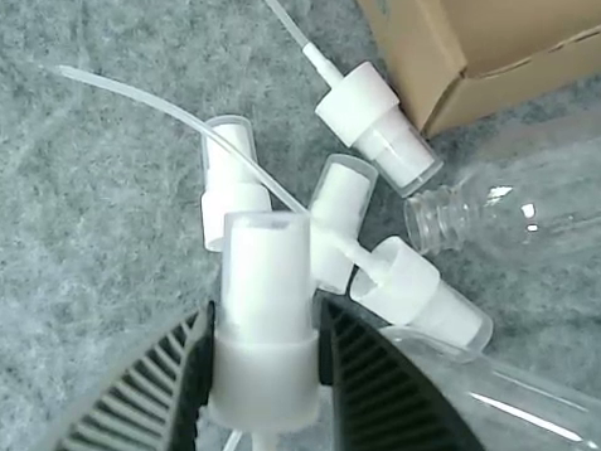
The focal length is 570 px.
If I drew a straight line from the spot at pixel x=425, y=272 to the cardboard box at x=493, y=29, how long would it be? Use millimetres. About 86 millimeters
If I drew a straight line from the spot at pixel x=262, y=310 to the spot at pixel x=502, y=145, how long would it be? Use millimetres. About 101 millimeters
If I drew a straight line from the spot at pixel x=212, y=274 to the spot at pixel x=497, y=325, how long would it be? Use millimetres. About 89 millimeters
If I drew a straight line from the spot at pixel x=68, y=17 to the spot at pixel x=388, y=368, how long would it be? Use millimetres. About 160 millimeters
